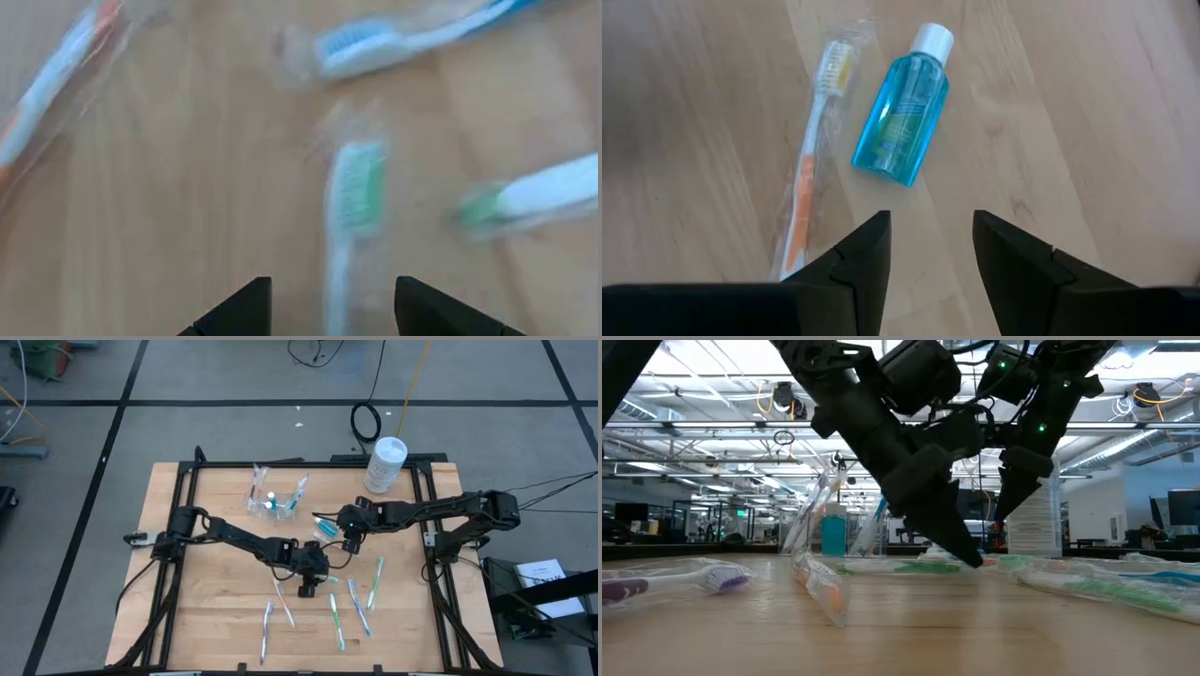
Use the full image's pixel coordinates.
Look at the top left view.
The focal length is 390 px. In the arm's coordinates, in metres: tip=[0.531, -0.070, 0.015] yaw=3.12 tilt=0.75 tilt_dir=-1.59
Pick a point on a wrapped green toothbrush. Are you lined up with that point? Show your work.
Wrapped green toothbrush: pixel (349, 229)
Spot straight below the gripper: (329, 295)
Gap right in the picture ≈ 0.007 m
Gap up in the picture ≈ 0.020 m
Picture right, in the arm's axes = (cos(yaw), sin(yaw)) = (cos(3.12), sin(3.12)) = (-1.000, 0.022)
Picture up, in the arm's axes = (-sin(yaw), cos(yaw)) = (-0.022, -1.000)
Move = gap right · picture right + gap up · picture up = 0.007 · (-1.000, 0.022) + 0.020 · (-0.022, -1.000) = (-0.007, -0.020) m
Goal = tip + move = (0.531, -0.070) + (-0.007, -0.020) = (0.524, -0.090) m
Length of the move = √((-0.007)² + (-0.020)²) = 0.021 m
Lined up (within 0.02 m)? 0.021 ≥ 0.02, so no
